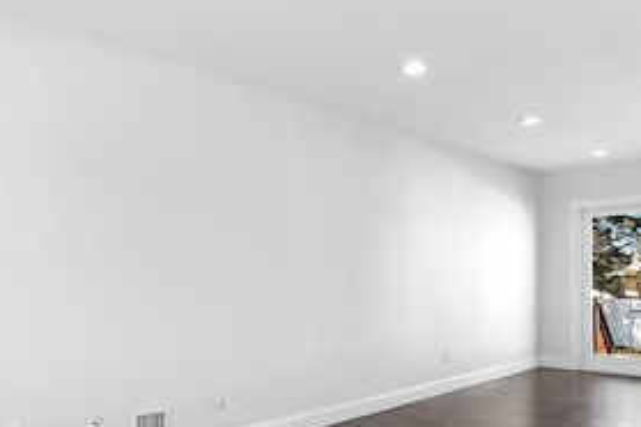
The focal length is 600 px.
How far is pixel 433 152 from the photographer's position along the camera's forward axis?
6.53m

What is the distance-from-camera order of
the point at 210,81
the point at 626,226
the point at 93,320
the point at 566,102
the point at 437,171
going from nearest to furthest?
the point at 93,320, the point at 210,81, the point at 566,102, the point at 437,171, the point at 626,226

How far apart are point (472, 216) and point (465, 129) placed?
4.38 ft

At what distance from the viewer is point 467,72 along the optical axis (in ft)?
14.6

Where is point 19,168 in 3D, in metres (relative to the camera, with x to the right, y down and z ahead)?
(-1.64, -0.23, 3.25)

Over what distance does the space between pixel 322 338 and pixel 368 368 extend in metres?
0.70

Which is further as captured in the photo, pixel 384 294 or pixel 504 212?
pixel 504 212

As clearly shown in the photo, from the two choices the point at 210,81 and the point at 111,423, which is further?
the point at 210,81

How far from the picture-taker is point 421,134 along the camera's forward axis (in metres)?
6.26

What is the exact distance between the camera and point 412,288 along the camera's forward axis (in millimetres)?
6013

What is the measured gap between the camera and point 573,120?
5.73 m

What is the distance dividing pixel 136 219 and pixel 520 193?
5708 millimetres

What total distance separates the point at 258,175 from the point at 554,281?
5262 millimetres

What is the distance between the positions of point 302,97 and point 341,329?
1.94 metres

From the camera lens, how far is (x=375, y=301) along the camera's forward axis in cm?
554

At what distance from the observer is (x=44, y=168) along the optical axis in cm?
336

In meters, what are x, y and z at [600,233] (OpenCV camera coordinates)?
(3.61, 0.32, 8.12)

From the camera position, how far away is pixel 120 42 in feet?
12.5

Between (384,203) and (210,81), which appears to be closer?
(210,81)

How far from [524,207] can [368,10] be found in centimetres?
539

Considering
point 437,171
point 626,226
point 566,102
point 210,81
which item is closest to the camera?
point 210,81

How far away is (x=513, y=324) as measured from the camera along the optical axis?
302 inches

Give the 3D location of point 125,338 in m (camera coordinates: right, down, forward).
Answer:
(-1.21, 0.78, 3.59)
